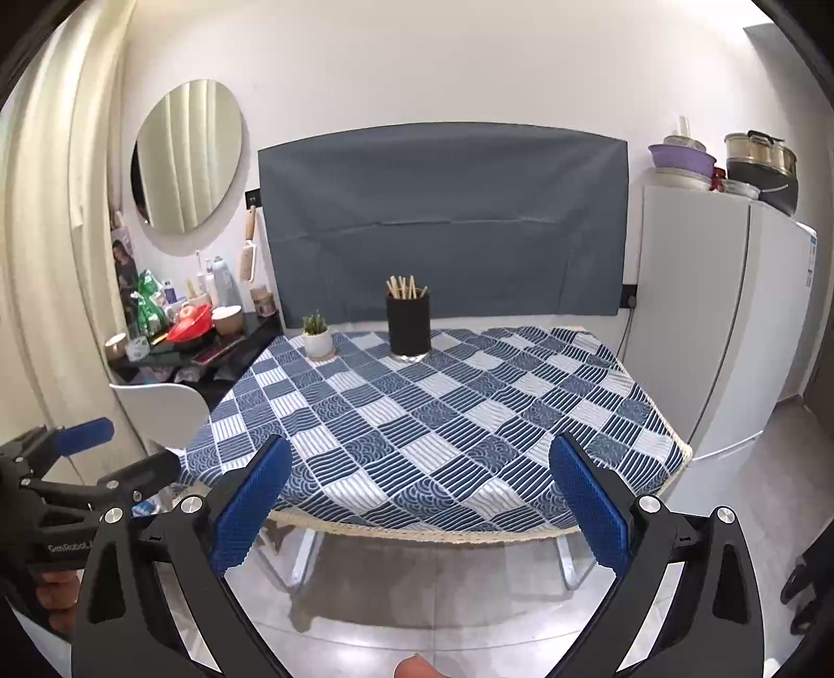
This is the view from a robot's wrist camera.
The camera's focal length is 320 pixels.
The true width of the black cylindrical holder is ten centimetres.
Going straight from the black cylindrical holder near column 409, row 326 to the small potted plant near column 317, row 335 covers twenty-four centimetres.
